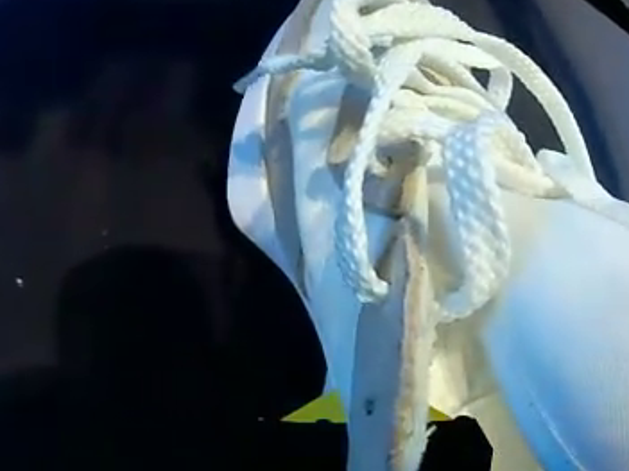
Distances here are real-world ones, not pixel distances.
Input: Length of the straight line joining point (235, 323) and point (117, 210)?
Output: about 7.5 cm
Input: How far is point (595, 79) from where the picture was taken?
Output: about 32.5 cm
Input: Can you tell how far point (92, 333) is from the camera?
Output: about 14.2 cm
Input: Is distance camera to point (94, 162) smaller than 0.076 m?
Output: no
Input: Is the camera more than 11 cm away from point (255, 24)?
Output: yes
